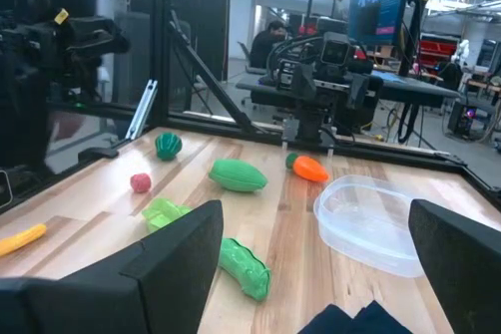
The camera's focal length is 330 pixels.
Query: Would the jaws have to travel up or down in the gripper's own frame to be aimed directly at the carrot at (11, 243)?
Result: down
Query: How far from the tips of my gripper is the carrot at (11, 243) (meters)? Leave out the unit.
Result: 0.370
